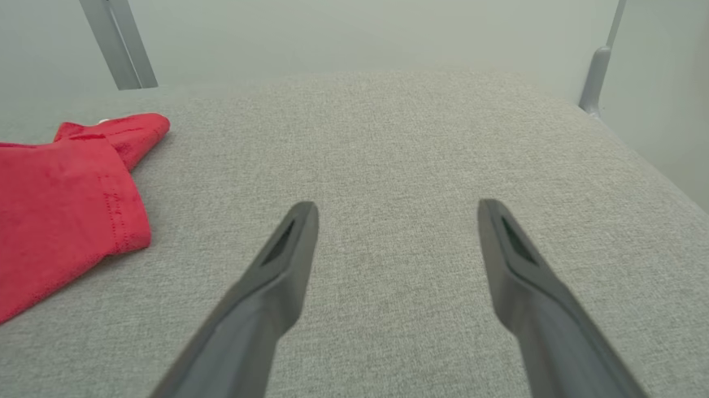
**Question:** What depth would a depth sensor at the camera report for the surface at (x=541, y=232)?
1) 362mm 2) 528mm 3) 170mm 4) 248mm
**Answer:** 4

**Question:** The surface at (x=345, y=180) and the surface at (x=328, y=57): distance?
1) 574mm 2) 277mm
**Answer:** 1

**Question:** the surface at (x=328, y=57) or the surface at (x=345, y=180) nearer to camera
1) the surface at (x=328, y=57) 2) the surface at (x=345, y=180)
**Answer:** 2

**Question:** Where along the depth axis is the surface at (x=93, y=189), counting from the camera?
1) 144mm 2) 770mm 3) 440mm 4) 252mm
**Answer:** 4

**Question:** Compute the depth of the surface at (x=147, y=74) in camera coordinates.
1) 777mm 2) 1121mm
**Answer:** 1

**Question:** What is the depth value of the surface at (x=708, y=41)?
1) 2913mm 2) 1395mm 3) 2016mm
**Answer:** 3

